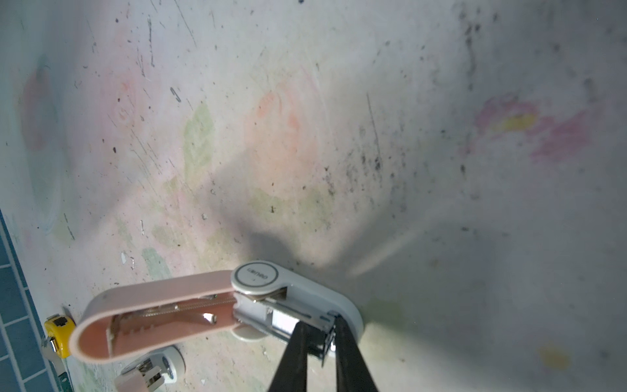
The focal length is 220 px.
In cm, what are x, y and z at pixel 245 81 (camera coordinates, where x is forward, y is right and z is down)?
(11.2, -3.7, -5.9)

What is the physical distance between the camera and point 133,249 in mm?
206

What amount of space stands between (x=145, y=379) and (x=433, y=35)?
0.275 metres

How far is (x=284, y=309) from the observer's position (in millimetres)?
92

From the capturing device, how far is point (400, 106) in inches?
3.16

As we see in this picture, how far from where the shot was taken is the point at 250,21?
0.105 meters

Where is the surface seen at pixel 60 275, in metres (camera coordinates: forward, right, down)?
(0.347, -0.407, 0.103)

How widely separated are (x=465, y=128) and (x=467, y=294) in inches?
2.14

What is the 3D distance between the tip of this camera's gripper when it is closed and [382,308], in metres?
0.030

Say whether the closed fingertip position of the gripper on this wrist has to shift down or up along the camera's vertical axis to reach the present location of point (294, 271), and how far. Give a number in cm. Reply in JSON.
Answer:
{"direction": "up", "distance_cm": 1.8}

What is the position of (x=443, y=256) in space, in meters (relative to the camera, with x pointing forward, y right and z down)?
(0.082, 0.046, 0.018)

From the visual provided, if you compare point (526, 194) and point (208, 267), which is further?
point (208, 267)

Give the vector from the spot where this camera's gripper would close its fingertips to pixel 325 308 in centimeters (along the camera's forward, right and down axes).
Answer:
(0.2, 0.4, -0.8)

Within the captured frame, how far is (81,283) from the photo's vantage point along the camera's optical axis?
0.302 metres

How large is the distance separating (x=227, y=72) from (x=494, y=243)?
139 millimetres

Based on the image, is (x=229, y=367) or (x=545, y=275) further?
(x=229, y=367)

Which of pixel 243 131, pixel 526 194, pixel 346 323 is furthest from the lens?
pixel 243 131

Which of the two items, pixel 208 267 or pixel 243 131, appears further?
pixel 208 267

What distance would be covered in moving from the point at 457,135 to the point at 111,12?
241 millimetres

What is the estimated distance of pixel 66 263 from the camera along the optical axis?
0.321 meters

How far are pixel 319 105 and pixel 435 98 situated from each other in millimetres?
44

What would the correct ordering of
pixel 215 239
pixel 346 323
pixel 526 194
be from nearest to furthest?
1. pixel 526 194
2. pixel 346 323
3. pixel 215 239

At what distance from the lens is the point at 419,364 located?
9.3 centimetres

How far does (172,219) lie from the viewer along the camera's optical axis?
165mm

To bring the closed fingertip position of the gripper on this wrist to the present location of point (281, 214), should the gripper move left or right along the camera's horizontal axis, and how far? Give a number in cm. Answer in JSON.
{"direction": "left", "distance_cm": 1.8}

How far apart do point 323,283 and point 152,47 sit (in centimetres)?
17.7

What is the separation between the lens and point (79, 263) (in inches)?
11.48
